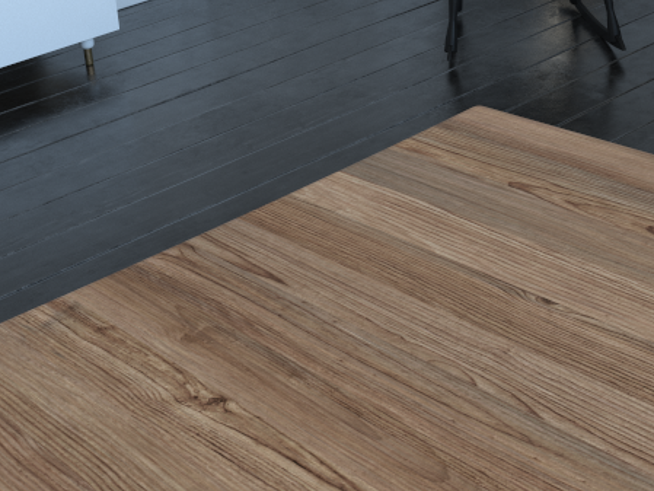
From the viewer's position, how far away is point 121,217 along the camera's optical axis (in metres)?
3.18

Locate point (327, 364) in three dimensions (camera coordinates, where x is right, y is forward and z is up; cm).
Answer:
(0, 123, -11)

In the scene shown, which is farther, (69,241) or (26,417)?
(69,241)

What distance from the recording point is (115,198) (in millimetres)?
3280

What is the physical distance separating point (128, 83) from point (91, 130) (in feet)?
1.25

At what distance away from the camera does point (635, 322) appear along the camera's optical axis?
4.16 feet

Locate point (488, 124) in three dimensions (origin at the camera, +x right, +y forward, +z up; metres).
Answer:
(0.21, 1.70, 0.16)

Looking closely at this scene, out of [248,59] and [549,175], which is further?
[248,59]

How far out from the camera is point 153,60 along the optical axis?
424 centimetres

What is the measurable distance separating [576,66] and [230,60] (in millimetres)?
1094

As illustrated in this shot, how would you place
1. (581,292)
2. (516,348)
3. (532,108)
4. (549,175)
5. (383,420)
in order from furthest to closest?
(532,108) → (549,175) → (581,292) → (516,348) → (383,420)

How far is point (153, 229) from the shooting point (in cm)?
311

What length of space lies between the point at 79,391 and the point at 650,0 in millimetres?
3610

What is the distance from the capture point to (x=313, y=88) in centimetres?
390

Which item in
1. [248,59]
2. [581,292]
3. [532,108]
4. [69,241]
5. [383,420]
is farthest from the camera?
[248,59]

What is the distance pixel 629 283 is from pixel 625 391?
0.19 m

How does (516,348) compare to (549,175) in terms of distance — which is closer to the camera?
(516,348)

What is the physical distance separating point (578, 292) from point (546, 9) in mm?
3247

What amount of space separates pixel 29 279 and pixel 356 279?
5.60 feet

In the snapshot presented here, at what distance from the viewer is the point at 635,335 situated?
4.09ft

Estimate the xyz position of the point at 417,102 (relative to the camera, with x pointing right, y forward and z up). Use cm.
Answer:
(26, 373, 41)

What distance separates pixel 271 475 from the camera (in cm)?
109

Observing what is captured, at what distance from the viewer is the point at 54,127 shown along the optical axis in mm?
3756
